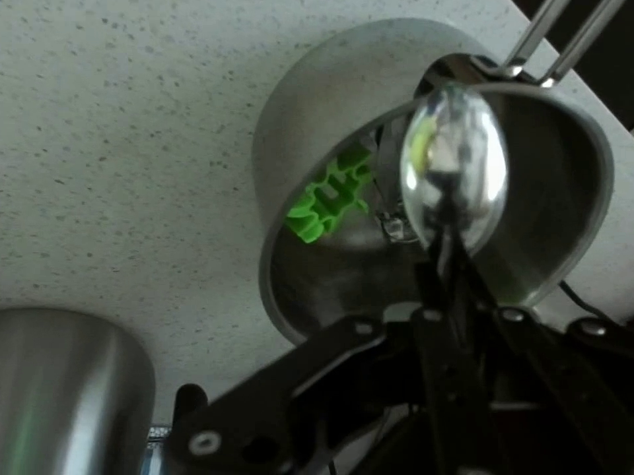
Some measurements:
(1) Quick check: how far is the silver spoon near column 453, row 158 from the spot at column 399, row 434, in centimetres?
Solution: 9.1 cm
(2) Depth comparison between the silver spoon near column 453, row 158 and the spot at column 105, row 355: which is farther?
Solution: The spot at column 105, row 355
(3) Which sits closer to the camera, the spot at column 63, row 185 or the spot at column 421, row 210, in this frame?
Solution: The spot at column 421, row 210
(4) How much distance lies between the spot at column 450, row 335 and the spot at column 421, row 210, point to point, in centimetres?
Solution: 5.3 cm
(5) Between the spot at column 150, row 281 and the spot at column 105, row 355, what's the distance, in centimetres?
Solution: 6.2 cm
(6) Is it the spot at column 150, row 281 or the spot at column 399, row 434 that's farther from the camera?
Solution: The spot at column 150, row 281
(7) How far from the camera would you say the spot at column 450, row 335 is, in centimetres?
Solution: 11.3 cm
